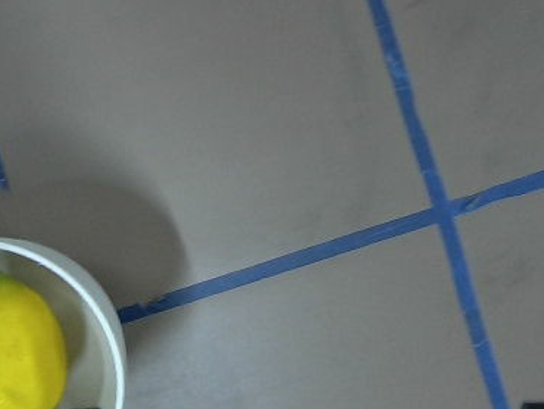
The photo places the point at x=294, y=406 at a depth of 43.3cm.
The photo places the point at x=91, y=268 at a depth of 42.1cm.
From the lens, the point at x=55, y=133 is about 40.6cm away.
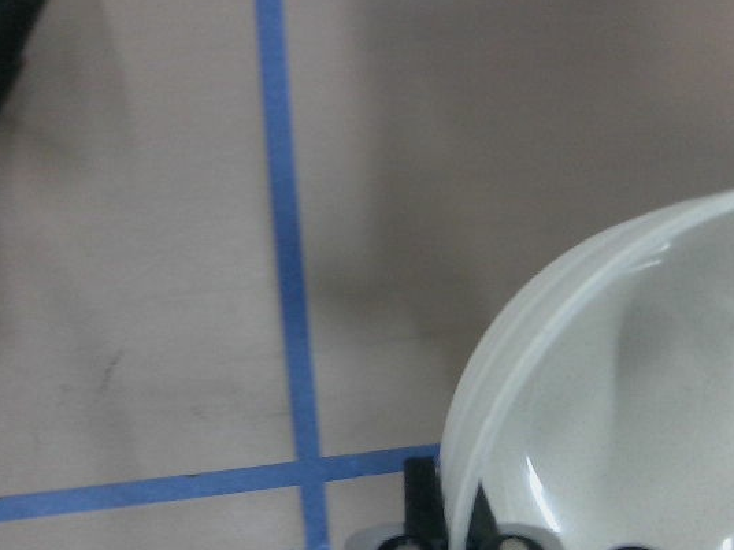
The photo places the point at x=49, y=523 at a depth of 25.4cm.
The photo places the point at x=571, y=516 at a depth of 20.0cm.
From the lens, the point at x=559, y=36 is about 24.8cm away.
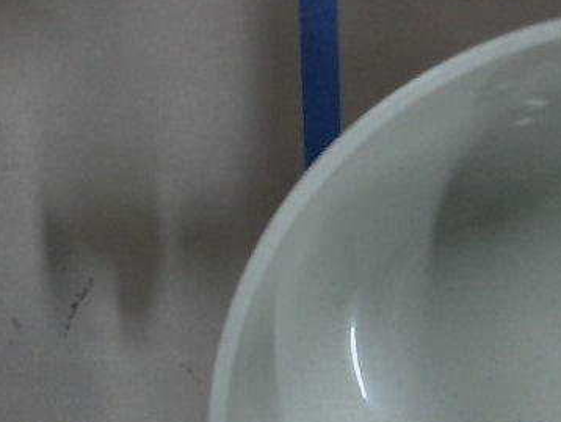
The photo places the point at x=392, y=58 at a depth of 19.2cm.
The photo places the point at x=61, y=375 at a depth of 20.3cm.
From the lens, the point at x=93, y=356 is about 20.3cm away.
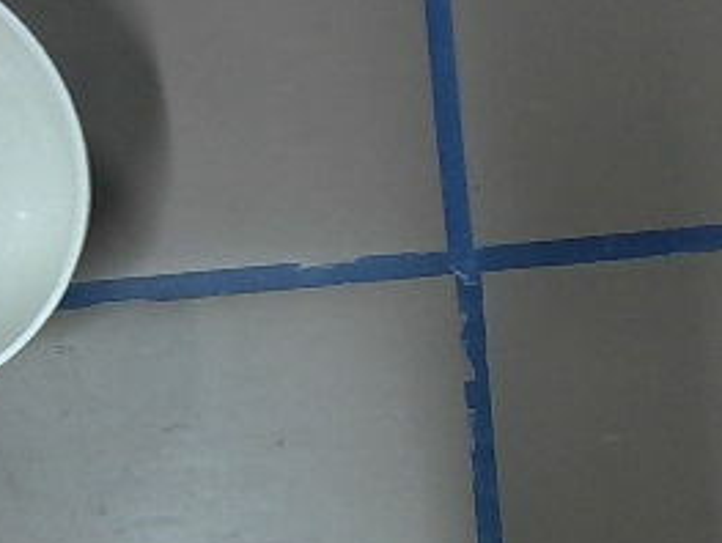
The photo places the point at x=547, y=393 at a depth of 49.5cm.
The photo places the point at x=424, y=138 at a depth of 49.2cm.
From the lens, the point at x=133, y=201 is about 49.7cm away.
